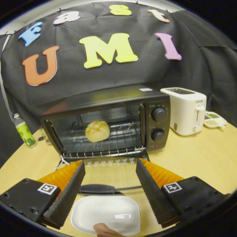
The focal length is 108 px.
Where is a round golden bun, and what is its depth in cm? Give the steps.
Pixel: (97, 131)
Edge pixels: (85, 133), (110, 129)
Apparent span = √((110 − 85)² + (133 − 129)²) = 25 px
True span ≈ 6.7 cm
Depth = focal length × true span ÷ apparent span = 108 × 6.7 ÷ 25 = 28.9 cm
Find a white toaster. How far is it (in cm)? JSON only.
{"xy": [187, 110], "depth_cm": 26.6}
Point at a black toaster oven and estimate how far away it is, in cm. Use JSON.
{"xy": [127, 98], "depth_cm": 21.5}
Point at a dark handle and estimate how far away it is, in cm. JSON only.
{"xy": [97, 188], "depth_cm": 17.6}
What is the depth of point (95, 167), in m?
0.285
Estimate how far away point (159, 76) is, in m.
0.575
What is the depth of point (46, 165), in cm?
30.7
